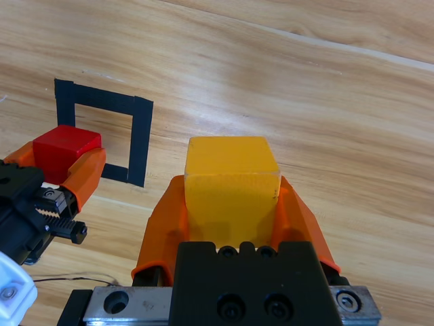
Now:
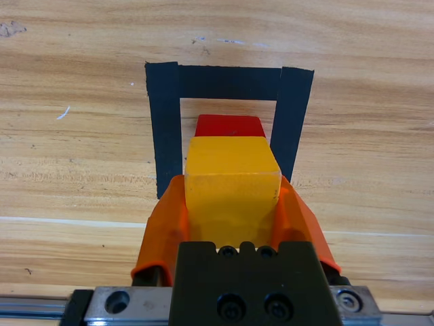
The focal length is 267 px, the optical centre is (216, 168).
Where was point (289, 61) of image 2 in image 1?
[139, 93]
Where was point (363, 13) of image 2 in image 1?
[177, 73]
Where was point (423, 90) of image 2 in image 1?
[220, 125]
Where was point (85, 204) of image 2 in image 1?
hidden
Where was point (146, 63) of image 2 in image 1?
[55, 79]
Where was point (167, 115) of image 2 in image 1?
[67, 112]
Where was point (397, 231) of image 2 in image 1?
hidden
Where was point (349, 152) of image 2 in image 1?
[181, 158]
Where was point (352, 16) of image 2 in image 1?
[172, 74]
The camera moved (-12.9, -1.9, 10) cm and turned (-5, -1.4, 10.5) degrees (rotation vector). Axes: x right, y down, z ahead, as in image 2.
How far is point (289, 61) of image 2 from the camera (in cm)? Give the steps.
In image 1: (139, 93)
Lens distortion: small
Without the rotation = (139, 93) rotated by (5, 1.4, -10.5) degrees = (129, 83)
Shift in x = 129 - 289 = -160 px
Pixels from centre = 129 - 216 = -87 px
Depth = (focal length × move right - pixels from centre × move ahead) / shift = (267 × (-12.9) - (-87) × 10) / (-160) = (-3444.3 - (-870)) / (-160) = -2574.3 / (-160) = 16.1 cm
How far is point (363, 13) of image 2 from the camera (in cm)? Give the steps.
In image 1: (177, 73)
Lens distortion: small
Without the rotation = (177, 73) rotated by (5, 1.4, -10.5) degrees = (163, 55)
Shift in x = 163 - 363 = -200 px
Pixels from centre = 163 - 216 = -53 px
Depth = (focal length × move right - pixels from centre × move ahead) / shift = (267 × (-12.9) - (-53) × 10) / (-200) = (-3444.3 - (-530)) / (-200) = -2914.3 / (-200) = 14.6 cm
